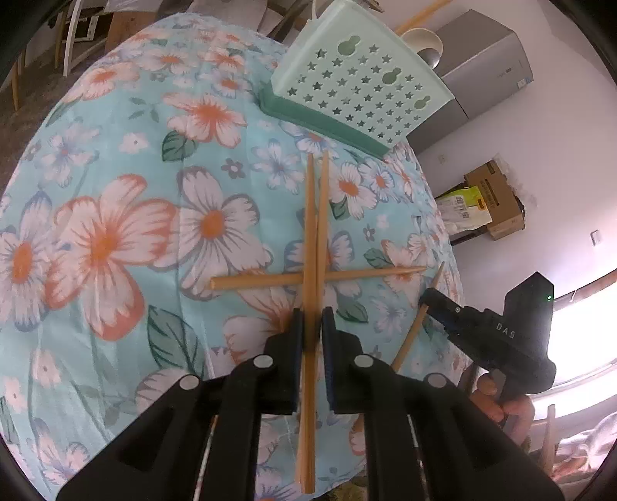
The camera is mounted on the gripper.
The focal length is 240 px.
Is the camera closer to the point at [305, 412] than to the point at [463, 165]? Write 1 for yes and 0 for no.
1

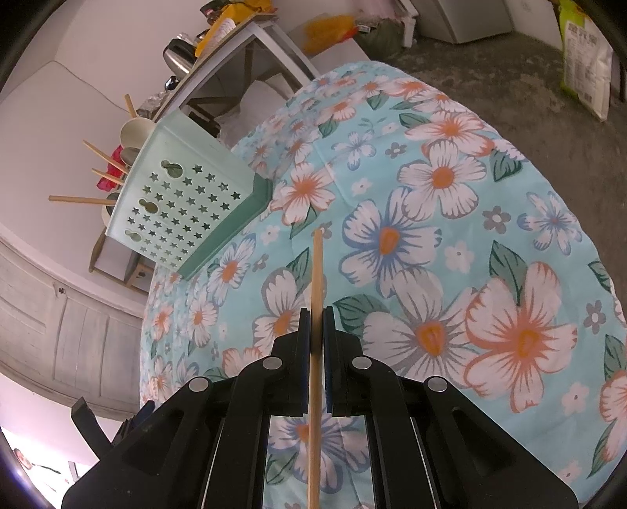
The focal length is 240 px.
Is the camera closer to the point at [193, 73] than to the point at [521, 222]? Write 1 for yes and 0 for no.
0

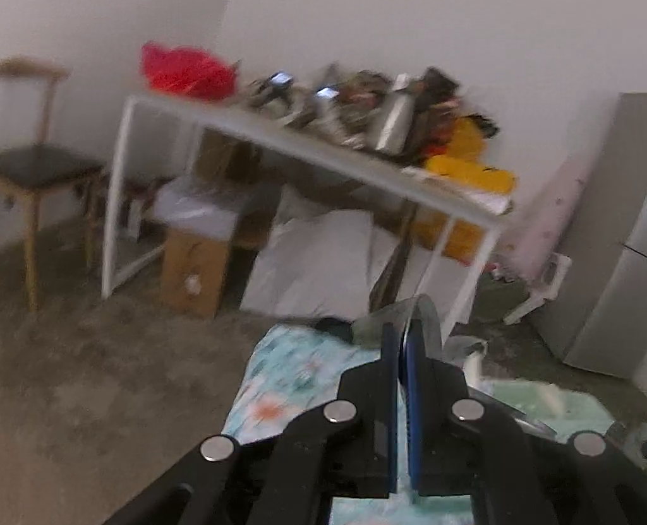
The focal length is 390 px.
Is the camera closer to the point at [189, 41] than to the point at [482, 431]? Write 1 for yes and 0 for no.
0

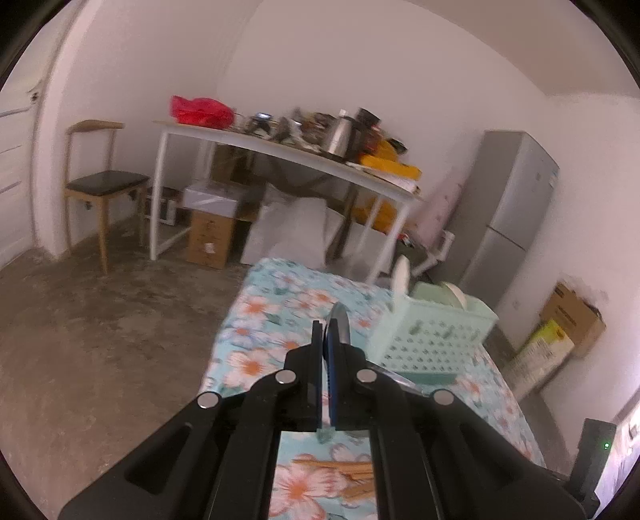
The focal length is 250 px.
Is the camera closer to the point at [491, 175] than to the point at [119, 204]? Write 1 for yes and 0 for no.
0

